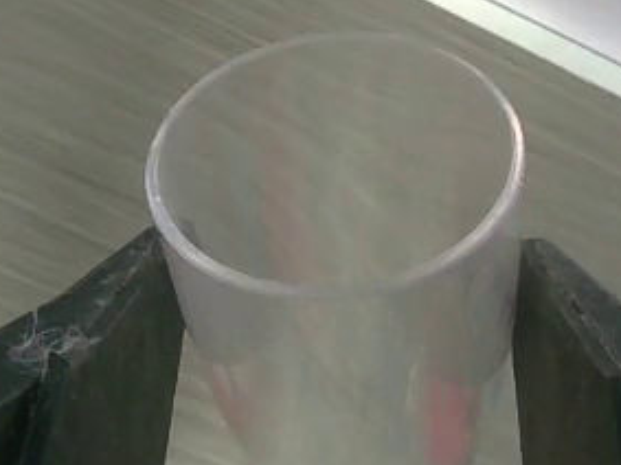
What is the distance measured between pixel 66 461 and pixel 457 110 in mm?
77

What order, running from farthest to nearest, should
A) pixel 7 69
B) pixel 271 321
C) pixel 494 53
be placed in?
1. pixel 494 53
2. pixel 7 69
3. pixel 271 321

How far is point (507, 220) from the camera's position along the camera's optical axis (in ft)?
0.384

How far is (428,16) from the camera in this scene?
0.446m

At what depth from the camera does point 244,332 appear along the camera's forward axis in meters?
0.115

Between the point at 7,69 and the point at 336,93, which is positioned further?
the point at 7,69

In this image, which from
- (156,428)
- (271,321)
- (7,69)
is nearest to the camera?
(271,321)

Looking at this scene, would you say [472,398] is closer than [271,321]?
No

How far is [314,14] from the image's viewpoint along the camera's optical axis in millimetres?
435

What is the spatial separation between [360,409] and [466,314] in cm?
1.9

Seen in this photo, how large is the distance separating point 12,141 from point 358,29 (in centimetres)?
17.8

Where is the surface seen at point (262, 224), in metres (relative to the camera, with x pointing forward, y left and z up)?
(0.151, 0.008, 0.002)

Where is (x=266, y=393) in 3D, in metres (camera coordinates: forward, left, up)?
(0.123, 0.006, -0.022)

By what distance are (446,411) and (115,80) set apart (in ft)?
1.048

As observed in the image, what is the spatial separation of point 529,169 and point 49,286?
24.2 cm

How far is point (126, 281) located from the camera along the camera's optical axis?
0.122 meters

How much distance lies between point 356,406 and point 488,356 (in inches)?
0.89

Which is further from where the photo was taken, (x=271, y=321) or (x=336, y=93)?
(x=336, y=93)

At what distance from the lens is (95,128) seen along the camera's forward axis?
15.93 inches

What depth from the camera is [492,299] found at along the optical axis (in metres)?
0.121

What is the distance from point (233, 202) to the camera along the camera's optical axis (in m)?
0.145

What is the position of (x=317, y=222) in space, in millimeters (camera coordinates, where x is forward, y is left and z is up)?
(156, -1, 2)

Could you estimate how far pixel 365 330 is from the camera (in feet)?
0.361
